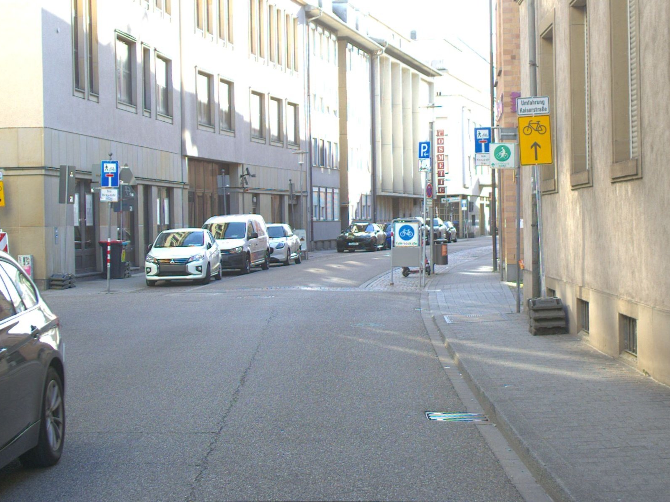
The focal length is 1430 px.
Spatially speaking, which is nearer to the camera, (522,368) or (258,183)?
(522,368)

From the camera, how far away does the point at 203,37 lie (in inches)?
2017

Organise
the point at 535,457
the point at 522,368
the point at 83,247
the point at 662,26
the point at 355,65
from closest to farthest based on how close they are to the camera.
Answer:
1. the point at 535,457
2. the point at 662,26
3. the point at 522,368
4. the point at 83,247
5. the point at 355,65

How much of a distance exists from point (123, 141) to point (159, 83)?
5195 millimetres

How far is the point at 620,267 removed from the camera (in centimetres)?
1502

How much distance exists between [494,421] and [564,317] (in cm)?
648

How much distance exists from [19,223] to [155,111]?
10.4 metres

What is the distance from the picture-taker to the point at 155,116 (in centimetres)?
4483

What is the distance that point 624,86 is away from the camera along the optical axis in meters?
14.5

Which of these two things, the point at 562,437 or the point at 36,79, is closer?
the point at 562,437

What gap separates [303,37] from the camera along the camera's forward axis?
6677 cm

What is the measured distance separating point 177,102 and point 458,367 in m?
34.3

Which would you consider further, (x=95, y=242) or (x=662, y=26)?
(x=95, y=242)

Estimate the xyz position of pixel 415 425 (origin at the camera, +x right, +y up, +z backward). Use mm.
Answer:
(636, -1372, -11368)

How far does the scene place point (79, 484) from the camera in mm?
8516

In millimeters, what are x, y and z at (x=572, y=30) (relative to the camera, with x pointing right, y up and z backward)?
(3031, 2801, -18347)

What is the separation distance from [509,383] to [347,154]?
205 ft

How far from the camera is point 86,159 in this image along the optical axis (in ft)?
123

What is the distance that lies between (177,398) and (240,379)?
65.4 inches

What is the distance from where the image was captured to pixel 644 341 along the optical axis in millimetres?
14101

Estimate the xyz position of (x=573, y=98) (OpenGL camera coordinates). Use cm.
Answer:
(306, 194, -1838)

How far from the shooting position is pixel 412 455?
971 centimetres

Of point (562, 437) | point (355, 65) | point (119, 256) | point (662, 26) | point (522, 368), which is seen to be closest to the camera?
point (562, 437)
